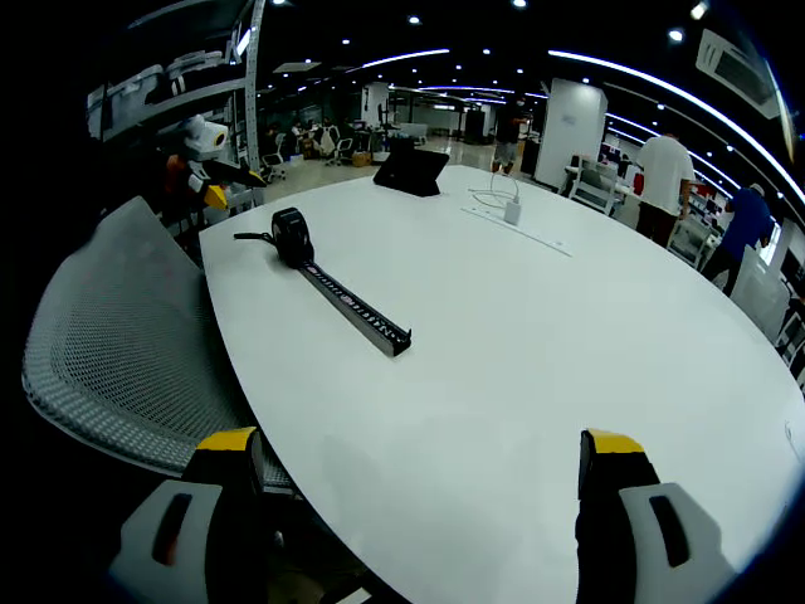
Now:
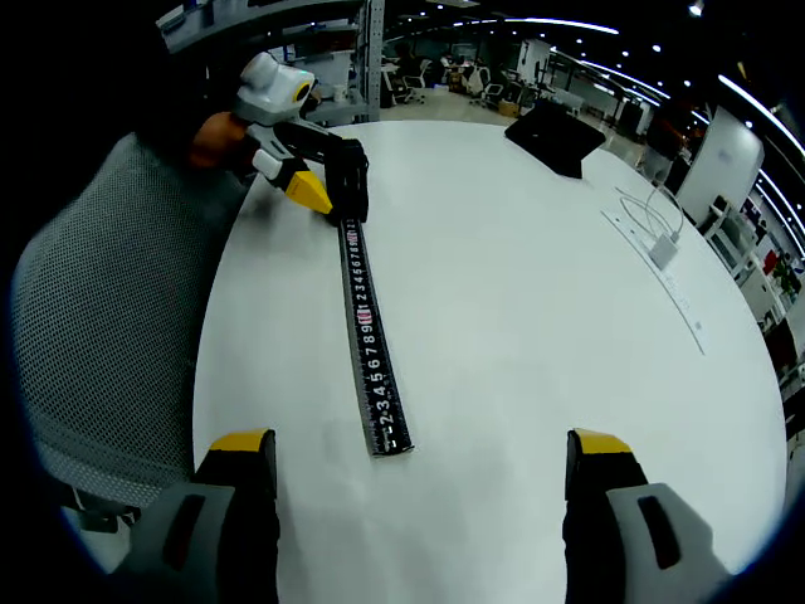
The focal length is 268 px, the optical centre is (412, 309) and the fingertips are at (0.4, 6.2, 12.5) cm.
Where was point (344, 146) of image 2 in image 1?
[281, 215]
